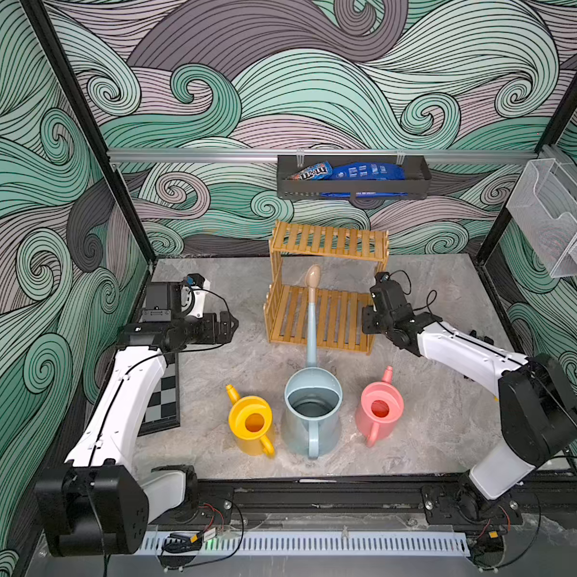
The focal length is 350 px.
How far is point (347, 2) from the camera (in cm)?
73.1
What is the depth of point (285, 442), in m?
0.825
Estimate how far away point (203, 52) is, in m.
0.799
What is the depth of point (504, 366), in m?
0.497
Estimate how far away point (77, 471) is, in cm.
40.0
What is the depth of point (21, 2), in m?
0.702
